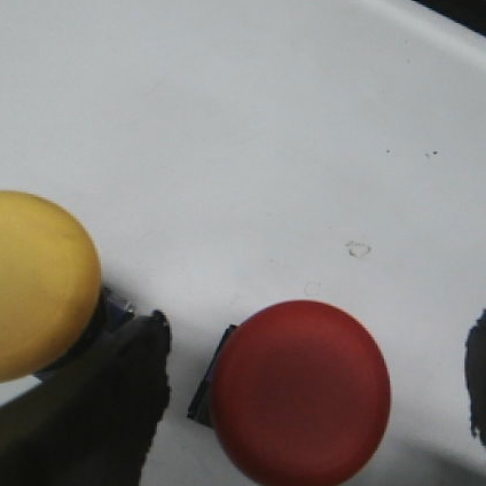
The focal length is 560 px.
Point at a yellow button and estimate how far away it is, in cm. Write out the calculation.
Position in the image: (28, 266)
Opposite edges: (28, 194), (28, 373)
Span in the image = 373 - 194 = 179 px
Real span: about 3.6 cm
Depth = focal length * real span / span in the image = 560 * 3.6 / 179 = 11.3 cm
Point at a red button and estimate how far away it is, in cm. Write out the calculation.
Position in the image: (300, 397)
Opposite edges: (211, 396), (390, 396)
Span in the image = 390 - 211 = 179 px
Real span: about 3.8 cm
Depth = focal length * real span / span in the image = 560 * 3.8 / 179 = 11.9 cm
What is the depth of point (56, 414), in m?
0.08
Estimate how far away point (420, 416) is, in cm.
19.8
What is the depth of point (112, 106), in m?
0.20
